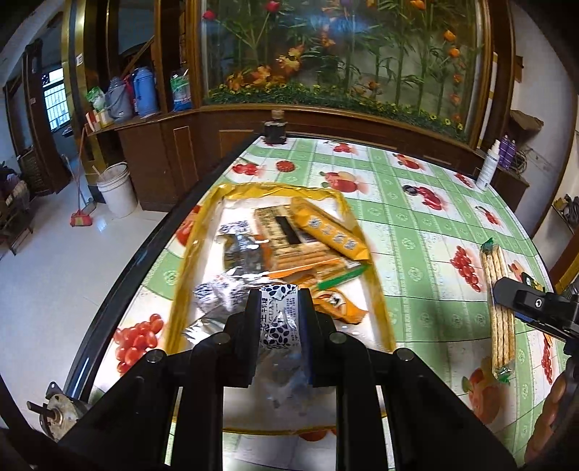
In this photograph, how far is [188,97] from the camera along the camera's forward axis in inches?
43.78

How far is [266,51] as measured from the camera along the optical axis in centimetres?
92.8

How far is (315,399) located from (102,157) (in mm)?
2128

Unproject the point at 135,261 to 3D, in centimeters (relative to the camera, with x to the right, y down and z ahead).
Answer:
(-19.8, 3.2, 26.3)

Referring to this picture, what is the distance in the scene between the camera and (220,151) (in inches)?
52.67

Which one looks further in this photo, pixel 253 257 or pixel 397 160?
pixel 397 160

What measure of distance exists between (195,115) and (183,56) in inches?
18.19

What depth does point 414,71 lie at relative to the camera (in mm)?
850

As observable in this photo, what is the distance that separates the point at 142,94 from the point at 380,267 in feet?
5.329

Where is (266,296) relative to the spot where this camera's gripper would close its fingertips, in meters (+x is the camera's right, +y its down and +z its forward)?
(-0.007, -0.001, -0.005)

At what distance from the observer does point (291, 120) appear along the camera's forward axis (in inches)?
44.84

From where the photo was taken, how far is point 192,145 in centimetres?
130.3

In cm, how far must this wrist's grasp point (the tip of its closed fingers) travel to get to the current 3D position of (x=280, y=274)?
6.7

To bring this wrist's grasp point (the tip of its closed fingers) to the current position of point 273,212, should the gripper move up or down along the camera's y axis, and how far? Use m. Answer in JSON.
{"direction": "up", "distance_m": 0.066}

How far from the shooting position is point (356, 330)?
196 mm

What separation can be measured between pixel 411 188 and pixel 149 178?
1574mm

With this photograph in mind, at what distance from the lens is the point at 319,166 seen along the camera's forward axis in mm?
467

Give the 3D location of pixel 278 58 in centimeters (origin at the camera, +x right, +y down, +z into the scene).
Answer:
(-0.2, -98.7, 93.8)

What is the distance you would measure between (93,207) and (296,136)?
7.105 ft

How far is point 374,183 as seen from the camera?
0.422 meters

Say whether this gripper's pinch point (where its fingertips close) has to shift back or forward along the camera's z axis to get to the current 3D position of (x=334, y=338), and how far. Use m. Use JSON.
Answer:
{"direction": "back", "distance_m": 0.055}

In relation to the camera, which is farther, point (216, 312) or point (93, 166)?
point (93, 166)

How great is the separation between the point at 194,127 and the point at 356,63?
1060 millimetres

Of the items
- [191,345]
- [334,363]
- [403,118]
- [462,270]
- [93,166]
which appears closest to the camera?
[334,363]

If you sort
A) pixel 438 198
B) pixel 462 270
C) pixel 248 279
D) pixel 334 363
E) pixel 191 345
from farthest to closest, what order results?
pixel 438 198, pixel 462 270, pixel 248 279, pixel 191 345, pixel 334 363

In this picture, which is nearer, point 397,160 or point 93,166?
point 397,160

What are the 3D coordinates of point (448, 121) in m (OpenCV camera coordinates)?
(1.069, -0.729, 0.948)
